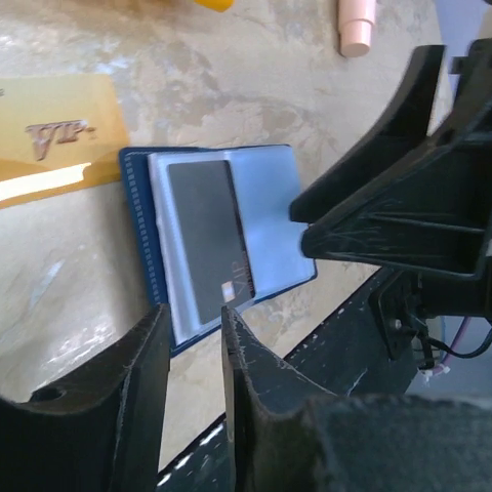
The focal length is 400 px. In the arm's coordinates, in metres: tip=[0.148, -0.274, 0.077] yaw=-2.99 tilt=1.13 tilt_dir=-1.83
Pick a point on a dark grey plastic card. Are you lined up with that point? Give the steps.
Dark grey plastic card: pixel (202, 185)
Where the gripper would land if lowered vertically: (111, 311)
Error right in the picture ≈ 0.041 m
Error up in the picture ≈ 0.069 m
Picture right, in the arm's axes = (cos(yaw), sin(yaw)) = (cos(-2.99), sin(-2.99)) = (-0.989, -0.151)
Picture up, in the arm's axes = (-sin(yaw), cos(yaw)) = (0.151, -0.989)
Move = error right × picture right + error up × picture up = 0.041 × (-0.989, -0.151) + 0.069 × (0.151, -0.989) = (-0.030, -0.074) m
New position = tip + move = (0.148, -0.274) + (-0.030, -0.074) = (0.118, -0.348) m
Distance to move = √((-0.030)² + (-0.074)²) = 0.080 m
Lined up (within 0.02 m)? 0.080 ≥ 0.02, so no
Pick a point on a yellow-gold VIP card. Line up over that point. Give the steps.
Yellow-gold VIP card: pixel (19, 140)
Where the gripper would land if lowered vertically: (111, 311)
Error right in the picture ≈ -0.048 m
Error up in the picture ≈ 0.074 m
Picture right, in the arm's axes = (cos(yaw), sin(yaw)) = (cos(-2.99), sin(-2.99)) = (-0.989, -0.151)
Picture up, in the arm's axes = (-sin(yaw), cos(yaw)) = (0.151, -0.989)
Move = error right × picture right + error up × picture up = -0.048 × (-0.989, -0.151) + 0.074 × (0.151, -0.989) = (0.059, -0.066) m
New position = tip + move = (0.148, -0.274) + (0.059, -0.066) = (0.207, -0.340) m
Distance to move = √(0.059² + (-0.066)²) = 0.089 m
Lined up before the move (within 0.02 m)? 0.089 ≥ 0.02, so no
